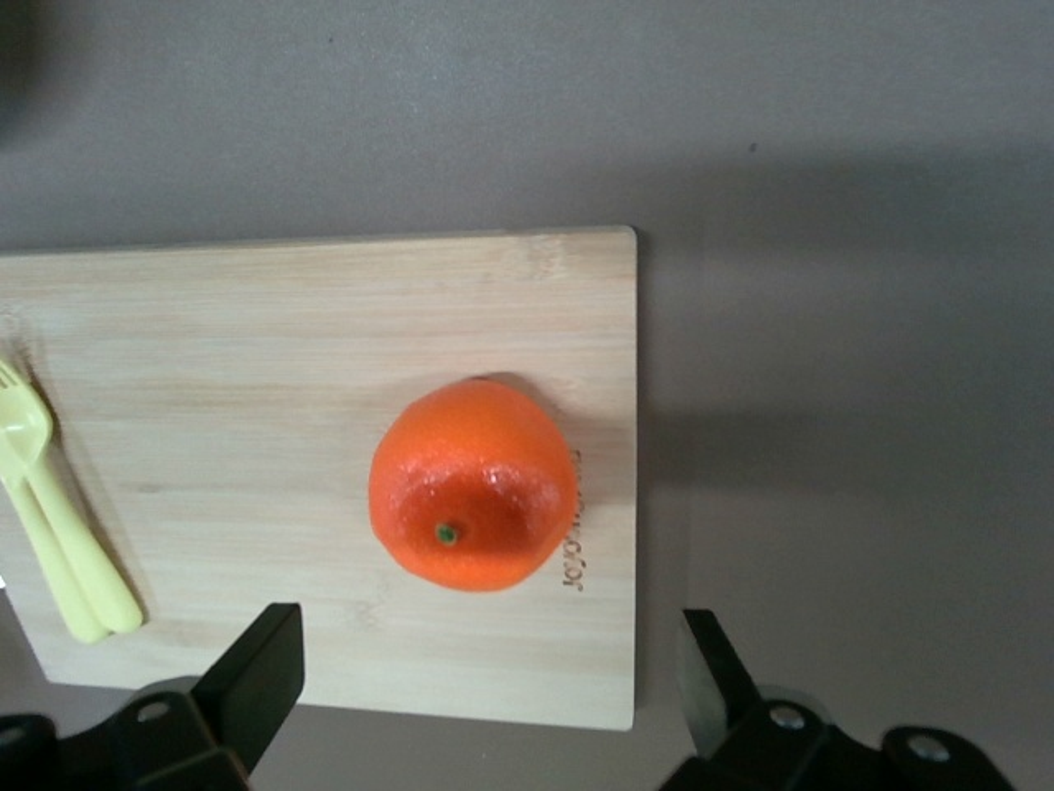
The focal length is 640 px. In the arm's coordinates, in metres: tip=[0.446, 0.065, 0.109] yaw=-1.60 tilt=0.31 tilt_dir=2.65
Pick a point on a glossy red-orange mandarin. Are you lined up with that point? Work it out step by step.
Glossy red-orange mandarin: pixel (476, 483)
Spot straight below the gripper: (522, 534)
Gap right in the image ≈ -0.015 m
Gap up in the image ≈ 0.019 m
Image right, in the arm's axes = (cos(yaw), sin(yaw)) = (cos(-1.60), sin(-1.60)) = (-0.029, -1.000)
Image up, in the arm's axes = (-sin(yaw), cos(yaw)) = (1.000, -0.029)
Move = gap right · image right + gap up · image up = -0.015 · (-0.029, -1.000) + 0.019 · (1.000, -0.029) = (0.019, 0.014) m
Target = tip + move = (0.446, 0.065) + (0.019, 0.014) = (0.465, 0.079) m
Length of the move = √(0.019² + 0.014²) = 0.024 m
Lined up (within 0.02 m)? 0.024 ≥ 0.02, so no
